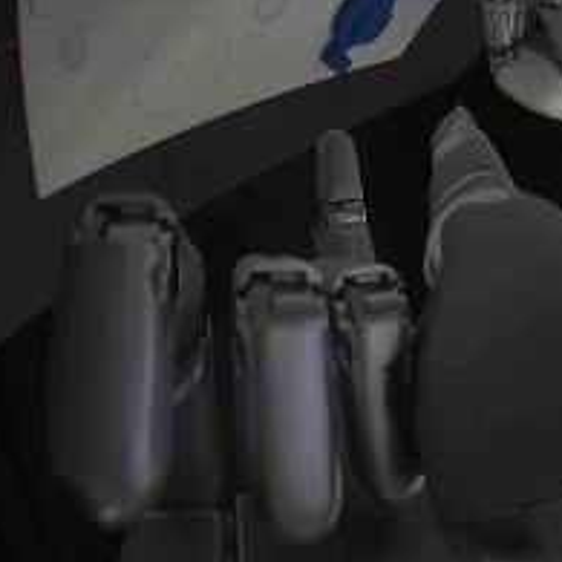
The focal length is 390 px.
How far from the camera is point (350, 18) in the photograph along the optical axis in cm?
26.6

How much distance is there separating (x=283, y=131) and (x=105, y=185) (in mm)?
201

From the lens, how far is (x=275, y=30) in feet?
0.796

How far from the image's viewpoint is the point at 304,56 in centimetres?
29.3

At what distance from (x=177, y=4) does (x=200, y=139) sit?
0.134 m

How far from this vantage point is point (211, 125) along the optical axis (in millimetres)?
303

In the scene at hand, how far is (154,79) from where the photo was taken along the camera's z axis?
210mm

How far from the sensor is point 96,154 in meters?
0.225

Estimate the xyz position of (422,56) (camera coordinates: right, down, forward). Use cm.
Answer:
(18.8, -25.7, 48.5)

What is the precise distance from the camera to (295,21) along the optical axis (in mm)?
248

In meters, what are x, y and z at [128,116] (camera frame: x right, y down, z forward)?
(-0.093, -0.071, 0.219)

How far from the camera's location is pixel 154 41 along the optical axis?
18.7cm

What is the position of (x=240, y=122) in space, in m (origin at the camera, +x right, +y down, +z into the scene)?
(-0.039, -0.106, 0.330)

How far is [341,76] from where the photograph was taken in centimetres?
38.3
